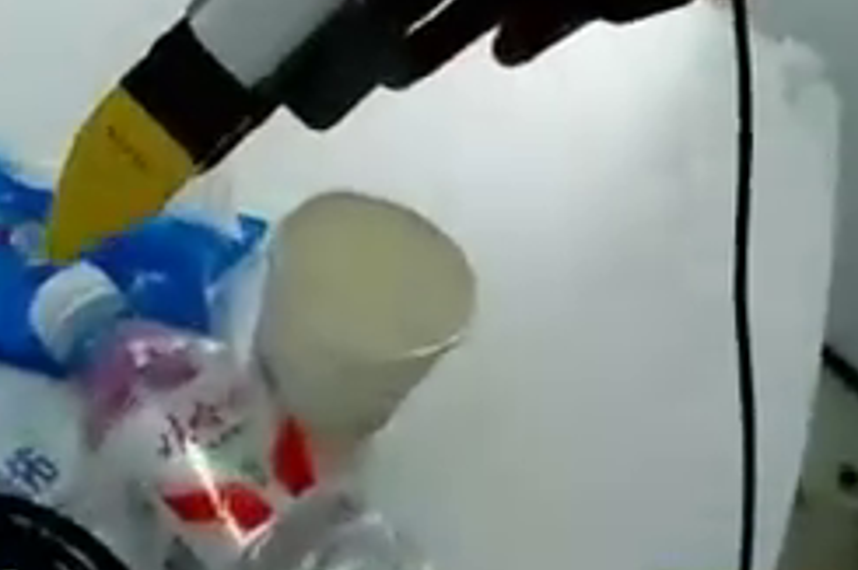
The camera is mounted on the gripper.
When the paper cup @ x=365, y=291 and the white cap @ x=78, y=302 are slid together sideways, which edge of the white cap @ x=78, y=302 makes contact, left or right?
right
If the white cap @ x=78, y=302 slides right in the image, does the sideways gap between it and the paper cup @ x=365, y=291 get smaller?
yes
